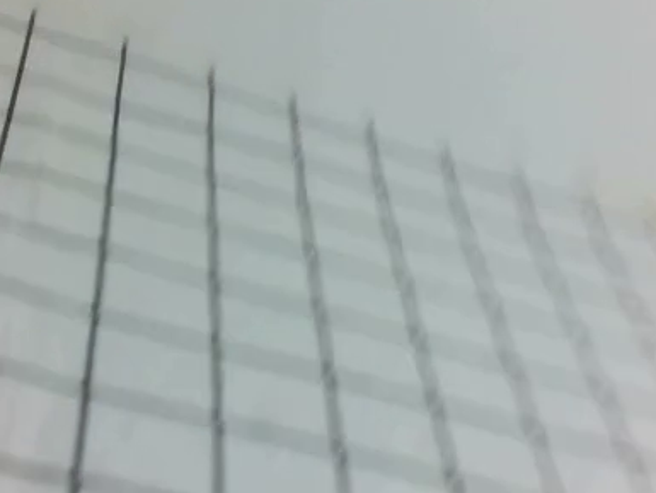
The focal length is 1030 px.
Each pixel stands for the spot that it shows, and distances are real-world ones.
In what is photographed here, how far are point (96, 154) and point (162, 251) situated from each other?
0.068m

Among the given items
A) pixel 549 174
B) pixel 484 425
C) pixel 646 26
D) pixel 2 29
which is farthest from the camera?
pixel 549 174

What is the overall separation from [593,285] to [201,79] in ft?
0.793

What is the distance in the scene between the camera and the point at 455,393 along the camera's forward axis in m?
0.444

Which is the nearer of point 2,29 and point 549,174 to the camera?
point 2,29

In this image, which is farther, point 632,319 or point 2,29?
point 632,319

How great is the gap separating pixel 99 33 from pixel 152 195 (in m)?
0.140

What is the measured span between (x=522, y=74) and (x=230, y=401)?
317 mm

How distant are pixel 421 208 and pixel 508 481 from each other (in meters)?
0.187

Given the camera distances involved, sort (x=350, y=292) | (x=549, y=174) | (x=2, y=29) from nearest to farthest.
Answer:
1. (x=350, y=292)
2. (x=2, y=29)
3. (x=549, y=174)

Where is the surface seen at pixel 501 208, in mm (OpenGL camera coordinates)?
(99, 21, -600)

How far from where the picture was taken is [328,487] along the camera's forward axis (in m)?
0.365

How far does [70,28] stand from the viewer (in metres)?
0.553

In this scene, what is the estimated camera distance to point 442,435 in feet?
1.368

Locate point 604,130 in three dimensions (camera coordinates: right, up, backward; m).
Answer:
(0.165, 0.069, -0.641)

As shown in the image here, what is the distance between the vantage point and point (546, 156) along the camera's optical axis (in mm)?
646

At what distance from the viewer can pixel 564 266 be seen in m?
0.578

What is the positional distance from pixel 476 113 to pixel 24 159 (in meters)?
0.284

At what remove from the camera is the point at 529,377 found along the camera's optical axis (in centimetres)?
47.8

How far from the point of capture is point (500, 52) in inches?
23.67

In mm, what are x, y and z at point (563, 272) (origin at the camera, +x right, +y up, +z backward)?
(127, -14, -571)

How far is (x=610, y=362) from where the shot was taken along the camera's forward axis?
518 mm

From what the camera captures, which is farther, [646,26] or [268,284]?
[646,26]
